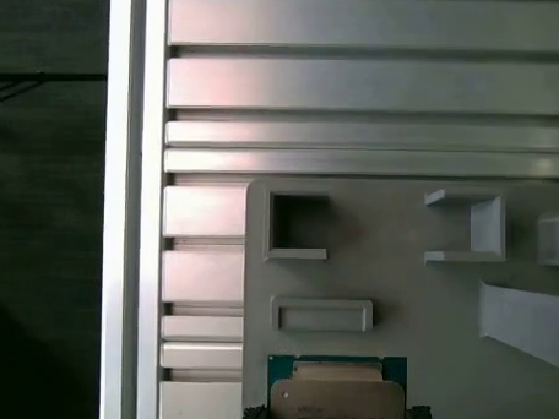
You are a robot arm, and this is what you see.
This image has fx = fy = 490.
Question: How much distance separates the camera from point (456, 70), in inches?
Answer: 11.8 in.

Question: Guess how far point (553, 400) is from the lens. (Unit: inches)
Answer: 10.8 in.

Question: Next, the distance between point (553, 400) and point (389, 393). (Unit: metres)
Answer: 0.190 m.

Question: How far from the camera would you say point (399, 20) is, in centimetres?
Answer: 30.5 cm.

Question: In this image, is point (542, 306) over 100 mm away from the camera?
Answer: Yes.

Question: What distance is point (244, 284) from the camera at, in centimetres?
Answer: 29.0 cm.

